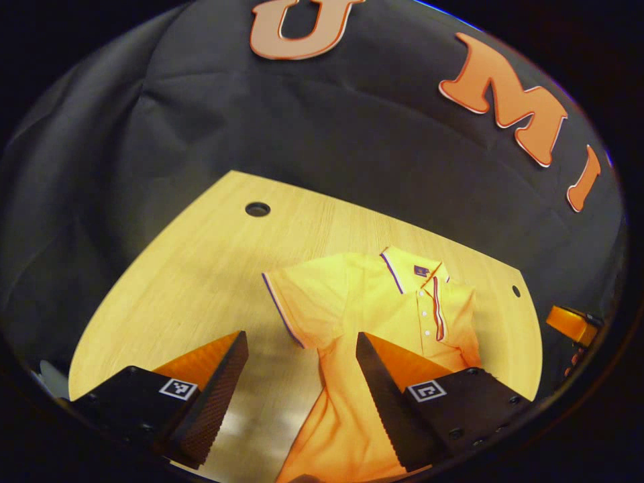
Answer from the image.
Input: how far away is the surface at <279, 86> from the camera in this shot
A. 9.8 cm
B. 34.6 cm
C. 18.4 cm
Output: B
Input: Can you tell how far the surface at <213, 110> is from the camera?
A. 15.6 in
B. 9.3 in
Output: A
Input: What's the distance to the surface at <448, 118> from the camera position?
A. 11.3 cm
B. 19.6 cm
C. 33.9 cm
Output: C
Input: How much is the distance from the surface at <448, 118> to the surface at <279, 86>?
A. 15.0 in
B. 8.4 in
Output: A
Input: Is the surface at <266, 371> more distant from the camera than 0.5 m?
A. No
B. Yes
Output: A
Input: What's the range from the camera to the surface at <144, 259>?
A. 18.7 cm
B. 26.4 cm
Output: B
